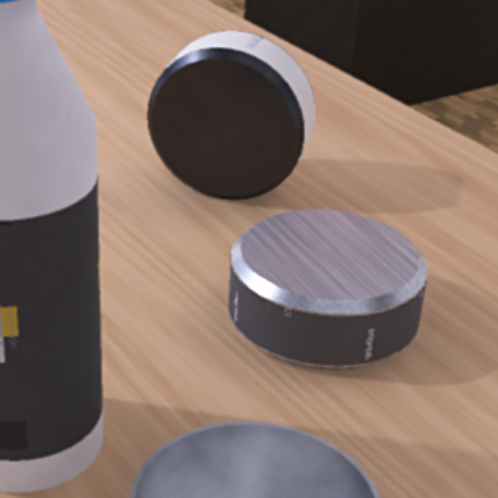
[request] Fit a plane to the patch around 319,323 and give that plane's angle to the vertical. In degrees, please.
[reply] 0
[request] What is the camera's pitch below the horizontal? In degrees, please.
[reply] 31
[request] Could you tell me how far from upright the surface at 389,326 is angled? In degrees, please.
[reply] 0
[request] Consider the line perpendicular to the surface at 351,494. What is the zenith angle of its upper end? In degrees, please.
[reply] 52
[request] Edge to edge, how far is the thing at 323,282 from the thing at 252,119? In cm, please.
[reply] 5.5
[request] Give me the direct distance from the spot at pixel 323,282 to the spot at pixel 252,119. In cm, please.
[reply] 13.2
